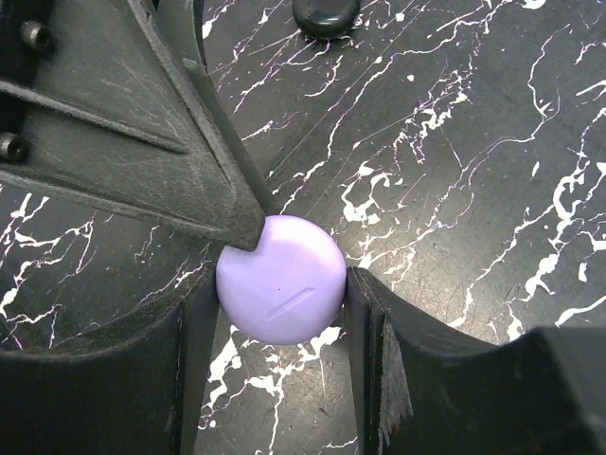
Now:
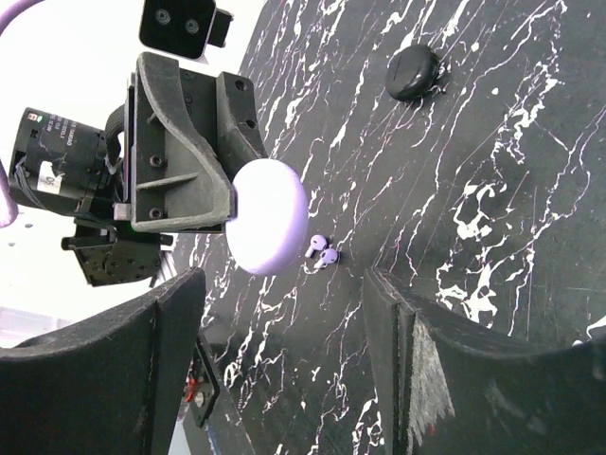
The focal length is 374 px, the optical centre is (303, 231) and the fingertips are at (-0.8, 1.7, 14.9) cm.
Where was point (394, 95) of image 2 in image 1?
[299, 21]
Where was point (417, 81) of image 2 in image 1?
[332, 21]
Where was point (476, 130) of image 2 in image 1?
[384, 110]
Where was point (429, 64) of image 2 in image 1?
[353, 9]
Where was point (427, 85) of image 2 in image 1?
[341, 31]
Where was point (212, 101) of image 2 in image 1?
out of view
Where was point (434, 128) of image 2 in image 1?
[336, 85]
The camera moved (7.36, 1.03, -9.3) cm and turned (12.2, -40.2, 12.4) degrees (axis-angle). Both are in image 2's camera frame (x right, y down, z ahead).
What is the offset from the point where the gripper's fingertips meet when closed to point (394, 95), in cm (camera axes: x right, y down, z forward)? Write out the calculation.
In image 1: (299, 21)
Lens distortion: small
With the camera's turn undone = (299, 21) rotated by (-12.2, 40.2, -12.4) degrees = (544, 59)
Parallax in x = 544 - 394 = 150 px
Pixels from centre = 544 - 303 = 241 px
Depth = (focal length * move right - pixels from centre * move ahead) / parallax = (374 * 7.36 - 241 * (-9.3)) / 150 = (2752.64 - (-2241.3)) / 150 = 4993.94 / 150 = 33.3 cm
Right of the camera = (x - centre x) * depth / focal length = (394 - 303) * 33.3 / 374 = 8.1 cm
Down from the camera = (y - centre y) * depth / focal length = (95 - 231) * 33.3 / 374 = -12.1 cm
From the fingertips = (right, down, depth) - fingertips = (8.1, -12.1, 33.3) - (-0.8, 1.7, 14.9) = (8.9, -13.8, 18.4) cm
Is that point where the fingertips would close? no
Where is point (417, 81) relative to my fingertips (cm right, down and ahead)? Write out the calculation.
In image 1: (332, 21)
Lens distortion: small
With the camera's turn undone = (332, 21) rotated by (-12.2, 40.2, -12.4) degrees = (588, 38)
Parallax in x = 588 - 417 = 171 px
Pixels from centre = 588 - 303 = 285 px
Depth = (focal length * move right - pixels from centre * move ahead) / parallax = (374 * 7.36 - 285 * (-9.3)) / 171 = (2752.64 - (-2650.5)) / 171 = 5403.14 / 171 = 31.6 cm
Right of the camera = (x - centre x) * depth / focal length = (417 - 303) * 31.6 / 374 = 9.6 cm
Down from the camera = (y - centre y) * depth / focal length = (81 - 231) * 31.6 / 374 = -12.7 cm
From the fingertips = (right, down, depth) - fingertips = (9.6, -12.7, 31.6) - (-0.8, 1.7, 14.9) = (10.4, -14.4, 16.7) cm
Is that point where the fingertips would close? no
